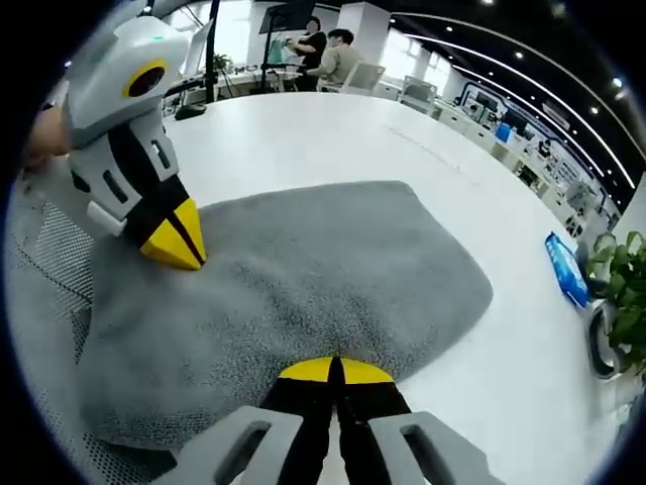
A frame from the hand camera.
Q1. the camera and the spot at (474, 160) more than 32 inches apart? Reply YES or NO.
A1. NO

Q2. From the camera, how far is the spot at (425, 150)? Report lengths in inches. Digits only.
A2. 16.4

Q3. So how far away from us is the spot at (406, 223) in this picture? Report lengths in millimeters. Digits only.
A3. 196

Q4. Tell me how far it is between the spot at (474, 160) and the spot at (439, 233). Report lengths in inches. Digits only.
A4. 22.0

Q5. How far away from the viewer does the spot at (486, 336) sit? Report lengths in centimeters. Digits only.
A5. 14.6

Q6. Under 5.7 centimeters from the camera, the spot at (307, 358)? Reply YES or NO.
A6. NO

